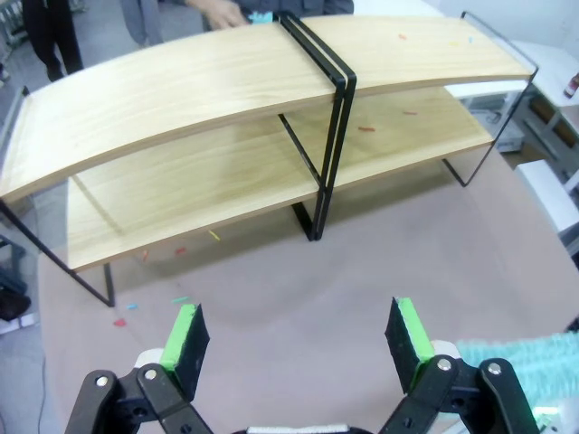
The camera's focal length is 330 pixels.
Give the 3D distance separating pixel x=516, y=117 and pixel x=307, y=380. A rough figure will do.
roughly 2.60 metres

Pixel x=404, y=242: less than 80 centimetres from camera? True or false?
true

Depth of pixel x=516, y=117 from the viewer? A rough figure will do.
roughly 2.07 metres

